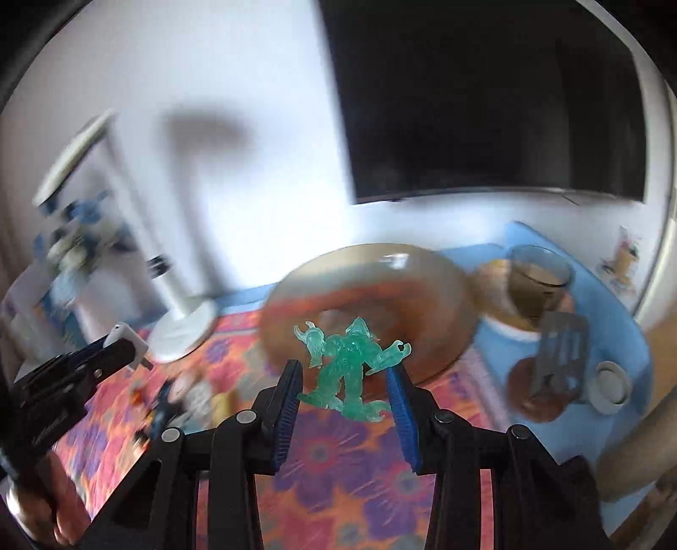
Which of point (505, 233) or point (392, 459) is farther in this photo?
point (505, 233)

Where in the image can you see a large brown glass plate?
(368,275)

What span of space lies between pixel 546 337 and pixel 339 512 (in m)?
0.26

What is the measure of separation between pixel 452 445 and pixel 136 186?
58.1 centimetres

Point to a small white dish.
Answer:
(612, 383)

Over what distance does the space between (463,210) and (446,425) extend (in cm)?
49.9

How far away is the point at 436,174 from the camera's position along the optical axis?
32.5 cm

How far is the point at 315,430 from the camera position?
0.26 metres

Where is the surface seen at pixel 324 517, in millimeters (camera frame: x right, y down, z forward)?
(-15, 201, 178)

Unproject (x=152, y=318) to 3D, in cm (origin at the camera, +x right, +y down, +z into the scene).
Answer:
(-43.6, 4.2, 48.9)

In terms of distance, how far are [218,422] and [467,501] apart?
0.992ft

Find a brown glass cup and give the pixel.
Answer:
[538,279]

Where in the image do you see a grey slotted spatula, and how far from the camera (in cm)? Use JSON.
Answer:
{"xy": [559, 351], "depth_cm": 19.4}

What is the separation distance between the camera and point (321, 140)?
1.213 ft

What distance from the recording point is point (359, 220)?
0.46 meters

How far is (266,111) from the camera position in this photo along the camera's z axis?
0.33 meters

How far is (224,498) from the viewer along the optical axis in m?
0.04

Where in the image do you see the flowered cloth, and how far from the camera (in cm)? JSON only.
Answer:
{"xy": [339, 461], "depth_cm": 22.5}

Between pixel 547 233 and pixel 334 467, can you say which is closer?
pixel 334 467

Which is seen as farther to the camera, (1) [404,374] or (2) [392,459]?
(2) [392,459]

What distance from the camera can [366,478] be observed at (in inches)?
8.14

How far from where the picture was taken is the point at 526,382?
0.25 meters
